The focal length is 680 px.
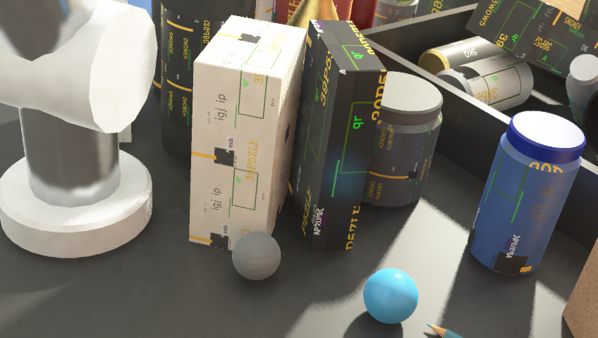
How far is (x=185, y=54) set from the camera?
0.62 metres

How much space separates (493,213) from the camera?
577 millimetres

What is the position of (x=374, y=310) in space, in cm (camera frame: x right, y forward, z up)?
(5.7, 52.2, -10.9)

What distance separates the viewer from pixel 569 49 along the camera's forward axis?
0.79 m

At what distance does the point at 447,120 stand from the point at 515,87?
0.367 feet

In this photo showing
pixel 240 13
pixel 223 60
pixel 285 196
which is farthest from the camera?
pixel 285 196

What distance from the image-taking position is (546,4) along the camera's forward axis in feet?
2.40

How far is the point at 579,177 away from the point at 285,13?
342mm

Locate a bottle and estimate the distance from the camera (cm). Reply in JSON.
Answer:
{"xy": [582, 84], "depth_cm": 71.6}

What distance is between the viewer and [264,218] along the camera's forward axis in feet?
1.85

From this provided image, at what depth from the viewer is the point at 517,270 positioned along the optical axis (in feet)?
1.95

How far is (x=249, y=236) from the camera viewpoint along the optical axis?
54.9cm

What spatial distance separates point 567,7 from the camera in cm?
333.8

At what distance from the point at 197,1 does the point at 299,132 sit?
0.15 meters

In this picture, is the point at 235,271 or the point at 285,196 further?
the point at 285,196

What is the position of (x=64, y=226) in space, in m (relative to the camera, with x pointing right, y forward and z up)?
(-0.186, 0.541, -0.045)

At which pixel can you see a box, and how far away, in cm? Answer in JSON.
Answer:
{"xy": [243, 129], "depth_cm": 51.9}

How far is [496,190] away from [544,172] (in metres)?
0.05

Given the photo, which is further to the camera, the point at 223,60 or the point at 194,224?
the point at 194,224
